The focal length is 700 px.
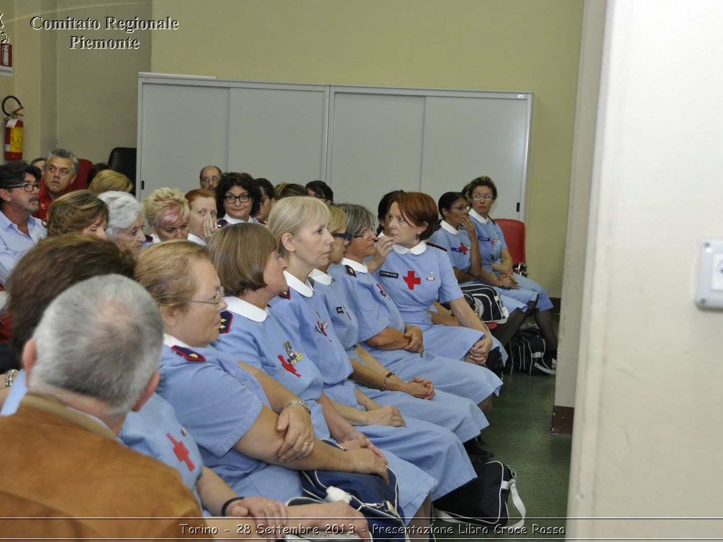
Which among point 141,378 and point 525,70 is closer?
point 141,378

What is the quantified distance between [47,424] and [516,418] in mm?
3242

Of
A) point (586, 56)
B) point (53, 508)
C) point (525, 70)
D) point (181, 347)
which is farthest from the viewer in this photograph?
point (525, 70)

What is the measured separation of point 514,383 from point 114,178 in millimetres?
2860

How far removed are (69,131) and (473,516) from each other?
730 cm

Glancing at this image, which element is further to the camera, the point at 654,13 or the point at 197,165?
the point at 197,165

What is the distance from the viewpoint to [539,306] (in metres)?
5.18

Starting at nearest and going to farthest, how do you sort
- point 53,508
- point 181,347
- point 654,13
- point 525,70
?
point 53,508
point 654,13
point 181,347
point 525,70

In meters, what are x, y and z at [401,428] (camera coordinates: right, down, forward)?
(0.13, 0.52, 2.33)

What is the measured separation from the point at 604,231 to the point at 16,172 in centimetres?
314

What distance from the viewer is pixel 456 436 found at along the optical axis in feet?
8.02

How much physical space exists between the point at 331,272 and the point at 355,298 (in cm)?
15

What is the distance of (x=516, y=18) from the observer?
23.4 feet

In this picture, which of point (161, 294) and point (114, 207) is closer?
point (161, 294)

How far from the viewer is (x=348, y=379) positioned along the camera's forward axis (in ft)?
8.74

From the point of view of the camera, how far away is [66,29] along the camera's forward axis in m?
8.26

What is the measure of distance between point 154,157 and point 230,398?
20.4ft

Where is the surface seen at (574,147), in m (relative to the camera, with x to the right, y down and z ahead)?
(1.15, -0.67, 3.79)

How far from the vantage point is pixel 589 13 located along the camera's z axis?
11.9 feet

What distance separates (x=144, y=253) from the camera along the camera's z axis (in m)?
1.66

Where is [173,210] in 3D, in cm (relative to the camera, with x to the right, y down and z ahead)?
(-96, -31, 360)

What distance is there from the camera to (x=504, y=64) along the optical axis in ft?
23.6

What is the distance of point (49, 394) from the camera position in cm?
99
